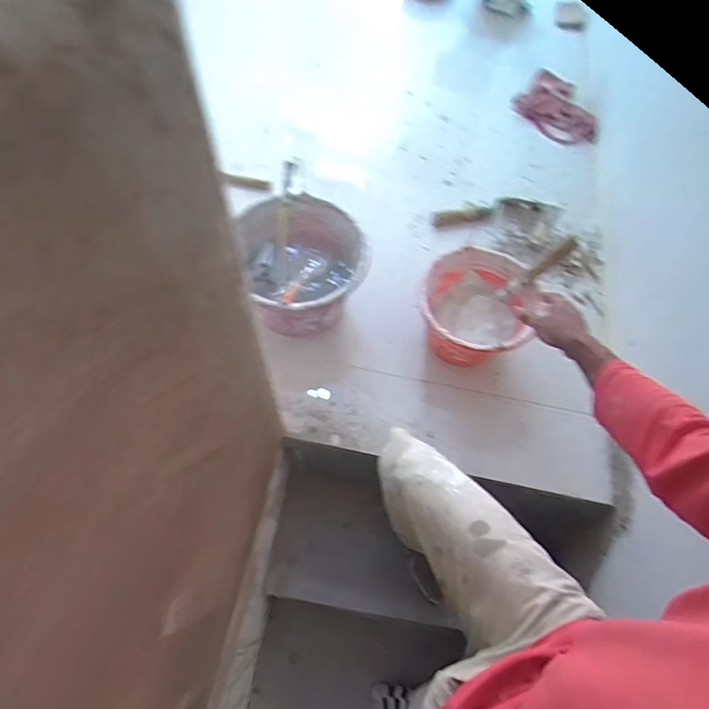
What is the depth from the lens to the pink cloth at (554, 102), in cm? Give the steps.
Edges: (528, 87), (594, 142)
Physical size across the view ≈ 28.4 cm
Apparent size = √((594 − 528)² + (142 − 87)²) = 86 px
Focal length ≈ 470 px
Distance = focal length × physical size / apparent size = 470 × 28.4 / 86 = 155.2 cm
